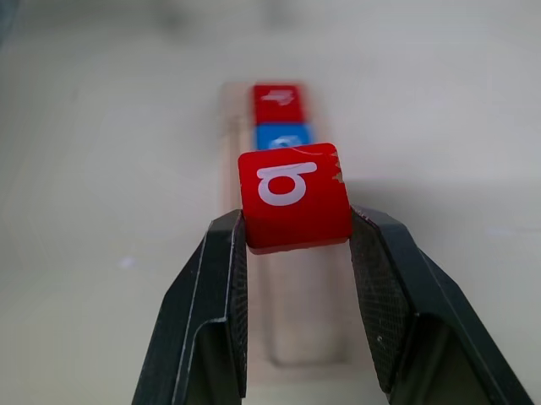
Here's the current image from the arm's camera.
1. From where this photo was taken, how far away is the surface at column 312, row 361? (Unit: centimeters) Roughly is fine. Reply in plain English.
The camera is separated from the surface at column 312, row 361 by 14 cm.
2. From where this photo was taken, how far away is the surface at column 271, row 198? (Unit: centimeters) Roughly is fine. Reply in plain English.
The camera is separated from the surface at column 271, row 198 by 10 cm.
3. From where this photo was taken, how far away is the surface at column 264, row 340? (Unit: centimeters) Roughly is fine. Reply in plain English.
The camera is separated from the surface at column 264, row 340 by 14 cm.
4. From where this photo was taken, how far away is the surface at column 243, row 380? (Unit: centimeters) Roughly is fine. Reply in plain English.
The camera is separated from the surface at column 243, row 380 by 7 cm.
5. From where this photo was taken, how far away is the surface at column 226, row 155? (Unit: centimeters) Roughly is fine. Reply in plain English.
The camera is separated from the surface at column 226, row 155 by 19 cm.
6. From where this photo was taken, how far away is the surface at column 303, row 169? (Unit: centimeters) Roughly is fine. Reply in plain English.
The camera is separated from the surface at column 303, row 169 by 10 cm.
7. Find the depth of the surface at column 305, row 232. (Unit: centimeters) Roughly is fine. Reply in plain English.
The estimated depth of the surface at column 305, row 232 from the camera is 9 cm.
